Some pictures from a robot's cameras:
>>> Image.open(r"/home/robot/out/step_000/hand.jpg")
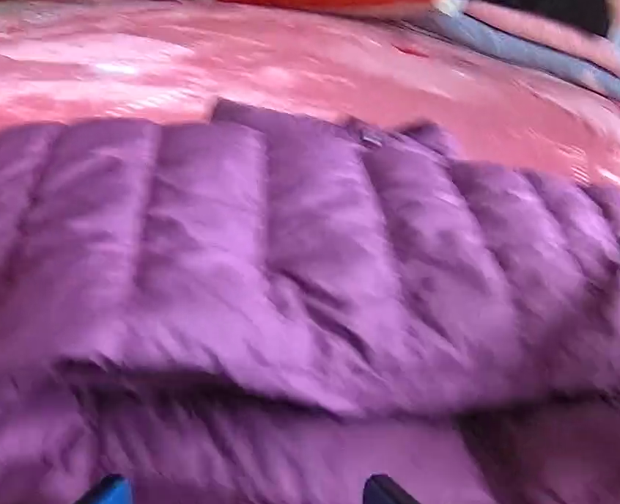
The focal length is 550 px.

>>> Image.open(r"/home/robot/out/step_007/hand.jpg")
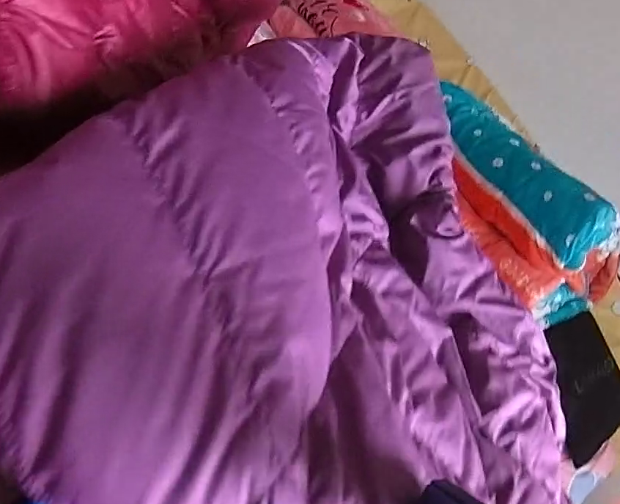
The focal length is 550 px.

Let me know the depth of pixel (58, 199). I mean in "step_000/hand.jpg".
23.7 centimeters

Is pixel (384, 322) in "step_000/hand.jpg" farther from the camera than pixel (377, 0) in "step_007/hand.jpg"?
No

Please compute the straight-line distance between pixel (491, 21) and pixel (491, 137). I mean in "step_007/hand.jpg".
90.8 centimeters

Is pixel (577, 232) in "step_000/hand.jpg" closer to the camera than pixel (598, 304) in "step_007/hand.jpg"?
Yes

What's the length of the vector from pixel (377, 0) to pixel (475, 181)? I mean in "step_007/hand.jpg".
110.3 centimeters

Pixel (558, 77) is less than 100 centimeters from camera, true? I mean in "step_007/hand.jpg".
No

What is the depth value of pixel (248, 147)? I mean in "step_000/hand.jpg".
29.8 centimeters

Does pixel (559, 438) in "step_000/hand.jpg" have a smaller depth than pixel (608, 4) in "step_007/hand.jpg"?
Yes

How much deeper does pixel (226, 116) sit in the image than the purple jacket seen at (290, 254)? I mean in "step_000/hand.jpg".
9.5 centimeters

